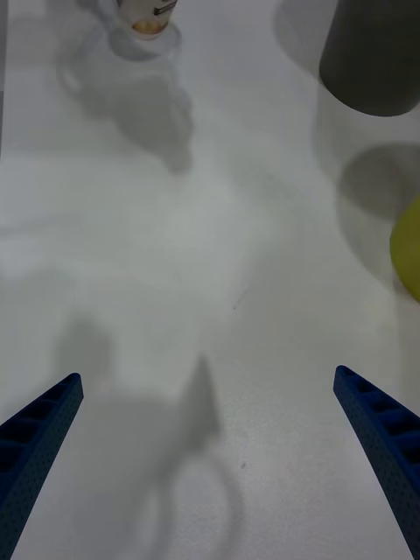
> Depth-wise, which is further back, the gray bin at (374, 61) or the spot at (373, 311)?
the gray bin at (374, 61)
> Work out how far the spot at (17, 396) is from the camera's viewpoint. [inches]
11.5 inches
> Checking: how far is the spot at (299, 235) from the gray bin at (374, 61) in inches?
9.8 inches
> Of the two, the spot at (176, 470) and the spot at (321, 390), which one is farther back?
the spot at (321, 390)
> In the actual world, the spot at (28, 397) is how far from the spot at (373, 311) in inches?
13.7 inches
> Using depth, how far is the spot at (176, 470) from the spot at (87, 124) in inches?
15.2 inches
